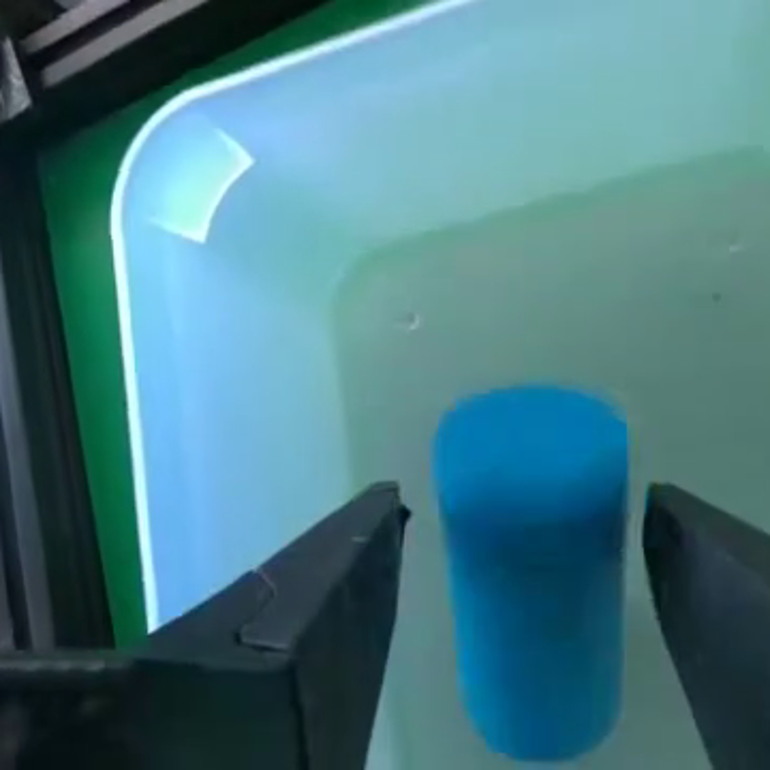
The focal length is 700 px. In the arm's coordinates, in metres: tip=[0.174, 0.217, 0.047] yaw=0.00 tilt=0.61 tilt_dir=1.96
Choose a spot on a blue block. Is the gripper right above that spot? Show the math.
Blue block: pixel (529, 452)
Spot straight below the gripper: (525, 512)
Error right in the image ≈ 0.003 m
Error up in the image ≈ 0.008 m
Image right, in the arm's axes = (cos(yaw), sin(yaw)) = (cos(0.00), sin(0.00)) = (1.000, 0.000)
Image up, in the arm's axes = (-sin(yaw), cos(yaw)) = (0.000, 1.000)
Move = error right × image right + error up × image up = 0.003 × (1.000, 0.000) + 0.008 × (0.000, 1.000) = (0.003, 0.008) m
Target = tip + move = (0.174, 0.217) + (0.003, 0.008) = (0.177, 0.225) m
Length of the move = √(0.003² + 0.008²) = 0.009 m
Lined up (within 0.02 m)? 0.009 < 0.02, so yes
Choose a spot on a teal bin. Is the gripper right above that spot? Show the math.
Teal bin: pixel (700, 210)
Spot straight below the gripper: (525, 512)
Error right in the image ≈ 0.033 m
Error up in the image ≈ 0.066 m
Image right, in the arm's axes = (cos(yaw), sin(yaw)) = (cos(0.00), sin(0.00)) = (1.000, 0.000)
Image up, in the arm's axes = (-sin(yaw), cos(yaw)) = (0.000, 1.000)
Move = error right × image right + error up × image up = 0.033 × (1.000, 0.000) + 0.066 × (0.000, 1.000) = (0.033, 0.066) m
Target = tip + move = (0.174, 0.217) + (0.033, 0.066) = (0.207, 0.283) m
Length of the move = √(0.033² + 0.066²) = 0.074 m
Lined up (within 0.02 m)? 0.074 ≥ 0.02, so no
